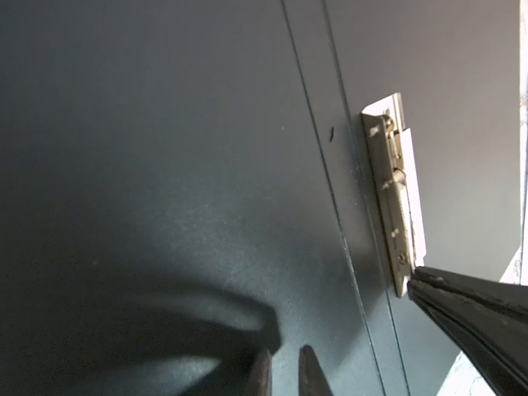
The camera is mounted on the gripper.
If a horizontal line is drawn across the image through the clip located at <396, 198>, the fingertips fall below it.
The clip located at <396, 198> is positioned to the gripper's right.
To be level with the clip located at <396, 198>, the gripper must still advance 47 millimeters.
